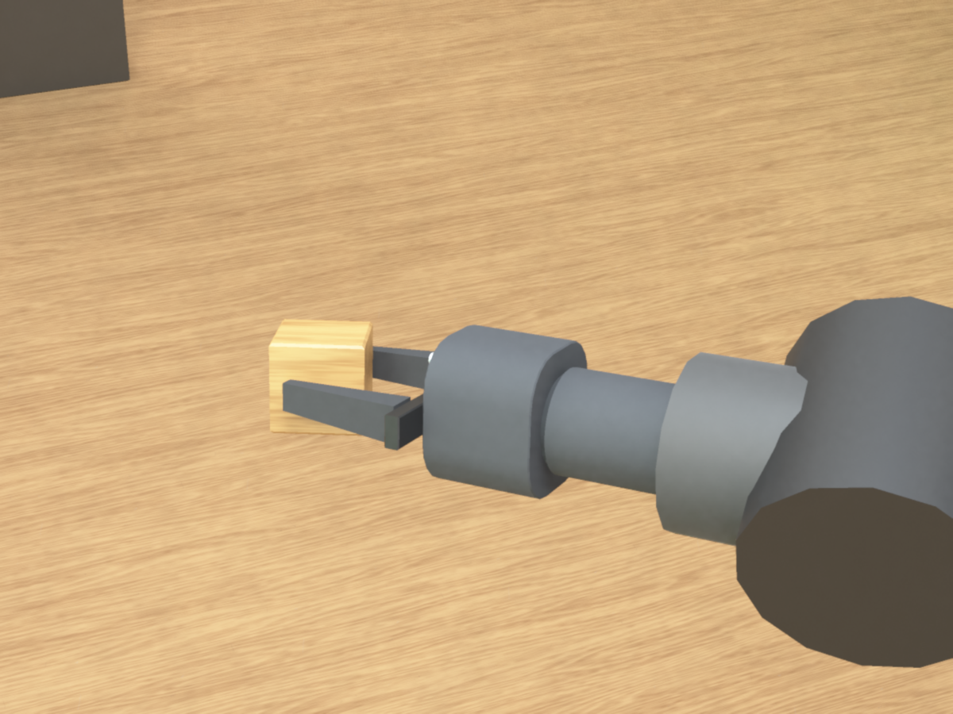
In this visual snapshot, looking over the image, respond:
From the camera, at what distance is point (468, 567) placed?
1819 millimetres

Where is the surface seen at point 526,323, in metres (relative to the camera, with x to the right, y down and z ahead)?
(0.068, -0.046, 2.123)

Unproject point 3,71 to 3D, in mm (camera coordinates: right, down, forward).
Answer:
(-710, -429, 2351)

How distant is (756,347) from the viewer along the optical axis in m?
2.125

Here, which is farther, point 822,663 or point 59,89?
point 59,89

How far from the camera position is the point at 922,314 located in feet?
1.714

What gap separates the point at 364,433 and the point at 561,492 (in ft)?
4.448

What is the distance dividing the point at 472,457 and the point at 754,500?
0.112 metres

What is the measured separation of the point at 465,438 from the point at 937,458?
16.9 centimetres

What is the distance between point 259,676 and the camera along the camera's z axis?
66.59 inches

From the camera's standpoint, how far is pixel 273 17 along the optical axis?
8.542 feet

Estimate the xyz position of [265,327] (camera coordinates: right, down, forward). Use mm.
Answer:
(-280, -40, 2077)

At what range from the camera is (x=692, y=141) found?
2450 millimetres

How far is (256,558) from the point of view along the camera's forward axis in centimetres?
180.4

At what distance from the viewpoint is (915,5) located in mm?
2796

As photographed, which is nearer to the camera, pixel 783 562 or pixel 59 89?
pixel 783 562

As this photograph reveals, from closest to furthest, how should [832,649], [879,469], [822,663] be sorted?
1. [879,469]
2. [832,649]
3. [822,663]

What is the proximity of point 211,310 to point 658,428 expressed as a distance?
1610 millimetres

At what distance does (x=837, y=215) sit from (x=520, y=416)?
6.187 feet

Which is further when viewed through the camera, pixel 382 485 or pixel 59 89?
pixel 59 89

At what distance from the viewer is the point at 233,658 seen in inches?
67.14

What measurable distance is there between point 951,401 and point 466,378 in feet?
0.548

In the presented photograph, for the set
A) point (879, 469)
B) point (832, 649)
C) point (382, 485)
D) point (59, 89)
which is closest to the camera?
point (879, 469)
